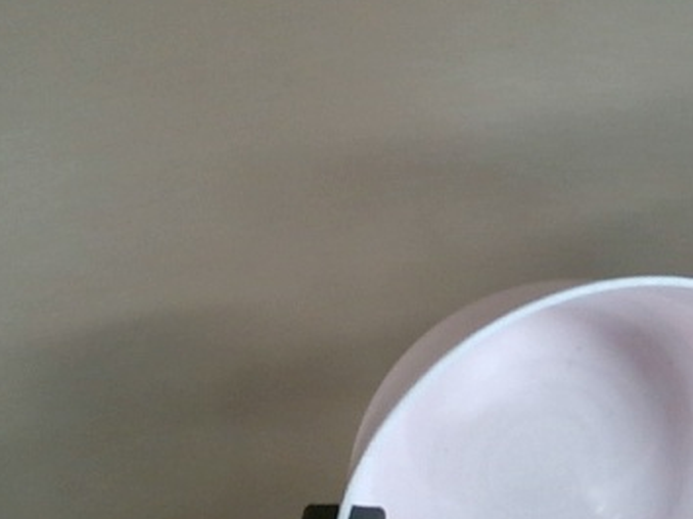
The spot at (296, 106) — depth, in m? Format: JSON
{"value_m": 0.330}
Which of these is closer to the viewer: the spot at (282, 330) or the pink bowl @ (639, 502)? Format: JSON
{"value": "pink bowl @ (639, 502)"}
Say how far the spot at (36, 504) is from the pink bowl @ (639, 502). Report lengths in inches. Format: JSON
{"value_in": 9.9}
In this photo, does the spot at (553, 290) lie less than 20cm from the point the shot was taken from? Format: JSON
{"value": true}
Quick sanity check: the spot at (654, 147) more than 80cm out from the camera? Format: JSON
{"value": false}
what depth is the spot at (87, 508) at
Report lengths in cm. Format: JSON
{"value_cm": 32.8}
